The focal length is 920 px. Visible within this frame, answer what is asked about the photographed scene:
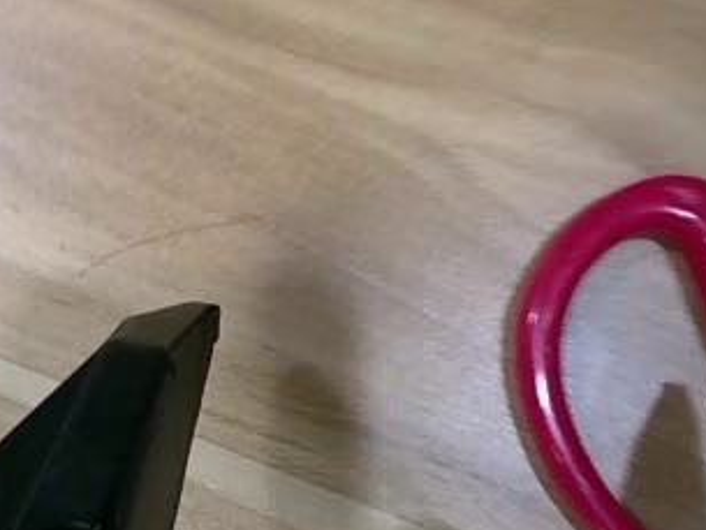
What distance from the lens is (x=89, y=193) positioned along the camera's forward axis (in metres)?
0.143

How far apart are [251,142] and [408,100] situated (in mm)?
25

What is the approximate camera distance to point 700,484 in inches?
5.06

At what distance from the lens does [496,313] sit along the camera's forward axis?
5.27 inches

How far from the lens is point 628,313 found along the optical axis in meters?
0.132

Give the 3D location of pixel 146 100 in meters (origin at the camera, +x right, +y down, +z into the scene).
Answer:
(-0.031, -0.025, 0.145)

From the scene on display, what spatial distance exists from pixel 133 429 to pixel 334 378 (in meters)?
0.049

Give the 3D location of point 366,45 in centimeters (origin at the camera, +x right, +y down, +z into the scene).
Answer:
(0.2, -3.3, 14.3)

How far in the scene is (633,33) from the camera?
0.139m

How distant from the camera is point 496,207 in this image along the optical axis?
0.137 meters

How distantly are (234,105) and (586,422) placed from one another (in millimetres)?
71

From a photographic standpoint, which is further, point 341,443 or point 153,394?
point 341,443

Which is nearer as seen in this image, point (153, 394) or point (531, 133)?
point (153, 394)

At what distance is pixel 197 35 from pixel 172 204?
0.087 feet

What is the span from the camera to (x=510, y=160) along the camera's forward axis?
138 mm

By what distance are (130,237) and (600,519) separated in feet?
0.263

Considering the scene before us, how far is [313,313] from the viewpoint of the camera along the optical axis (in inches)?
5.38

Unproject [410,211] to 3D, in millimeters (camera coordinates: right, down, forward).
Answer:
(9, -8, 138)

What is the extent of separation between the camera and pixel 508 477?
0.130m

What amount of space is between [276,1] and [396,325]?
0.054m
